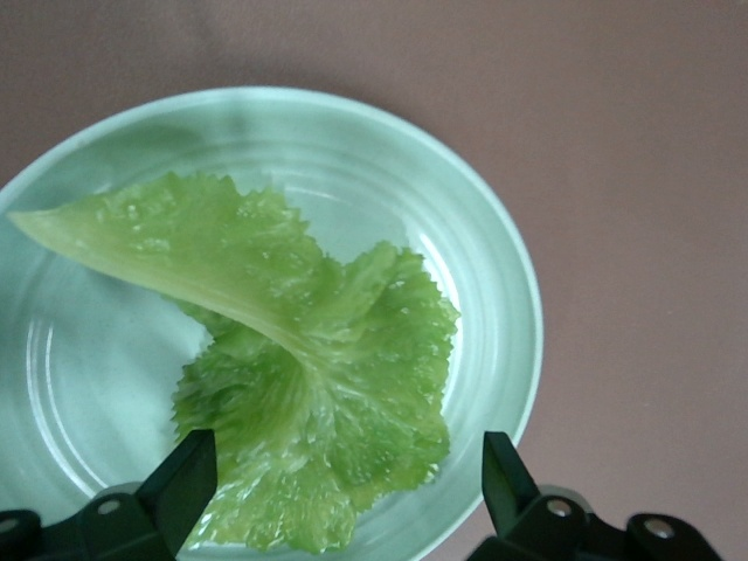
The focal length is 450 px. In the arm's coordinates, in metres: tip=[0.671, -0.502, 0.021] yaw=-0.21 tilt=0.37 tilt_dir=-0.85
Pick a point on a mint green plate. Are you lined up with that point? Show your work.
Mint green plate: pixel (95, 350)
Where the gripper would land: (349, 456)
Offset right in the picture ≈ -0.078 m
Offset up in the picture ≈ 0.046 m
Picture right, in the arm's axes = (cos(yaw), sin(yaw)) = (cos(-0.21), sin(-0.21)) = (0.978, -0.208)
Picture up, in the arm's axes = (-sin(yaw), cos(yaw)) = (0.208, 0.978)
Move = offset right × picture right + offset up × picture up = -0.078 × (0.978, -0.208) + 0.046 × (0.208, 0.978) = (-0.067, 0.061) m
Target = tip + move = (0.671, -0.502) + (-0.067, 0.061) = (0.604, -0.441) m
Length of the move = √((-0.067)² + 0.061²) = 0.091 m
Lined up (within 0.02 m)? 0.091 ≥ 0.02, so no
